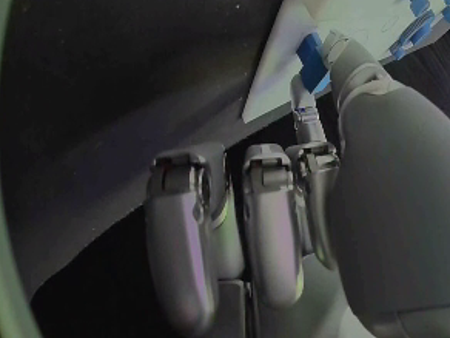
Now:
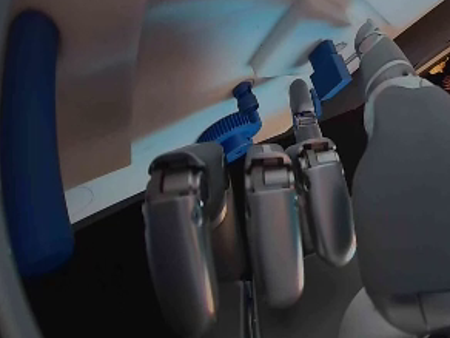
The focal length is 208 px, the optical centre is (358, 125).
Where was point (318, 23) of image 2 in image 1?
out of view
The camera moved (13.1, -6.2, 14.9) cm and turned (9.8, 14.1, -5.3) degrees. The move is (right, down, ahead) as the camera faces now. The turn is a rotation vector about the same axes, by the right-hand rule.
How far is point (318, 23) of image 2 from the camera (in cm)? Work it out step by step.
Same point in image 1: out of view, so can't triangulate
Estimated depth: about 10.8 cm
